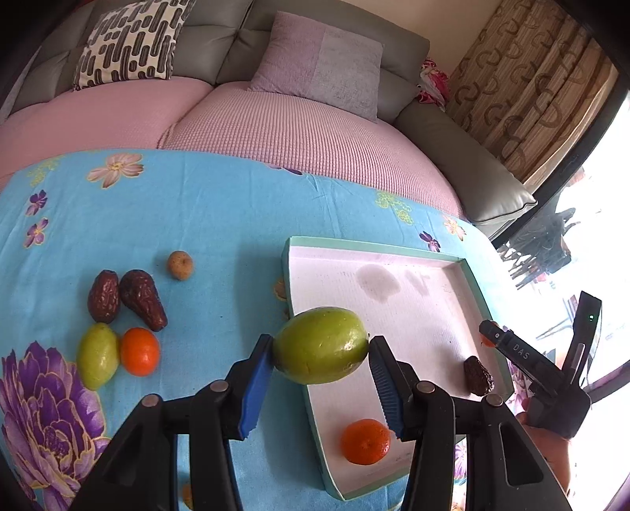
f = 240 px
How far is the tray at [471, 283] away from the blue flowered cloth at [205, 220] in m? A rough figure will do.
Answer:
0.38
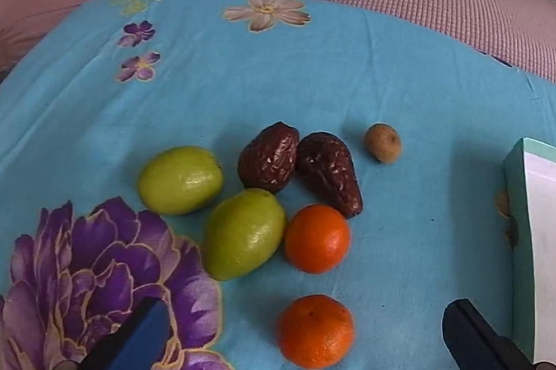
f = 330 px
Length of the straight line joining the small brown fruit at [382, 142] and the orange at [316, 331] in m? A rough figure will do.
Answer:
0.12
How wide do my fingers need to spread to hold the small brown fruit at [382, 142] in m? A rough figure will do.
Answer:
0.03
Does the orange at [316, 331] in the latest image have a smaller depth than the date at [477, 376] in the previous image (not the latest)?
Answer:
Yes.
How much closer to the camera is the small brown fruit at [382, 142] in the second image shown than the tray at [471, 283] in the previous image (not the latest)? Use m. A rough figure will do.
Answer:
0.12
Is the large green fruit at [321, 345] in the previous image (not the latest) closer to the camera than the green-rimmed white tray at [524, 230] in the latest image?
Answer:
Yes.
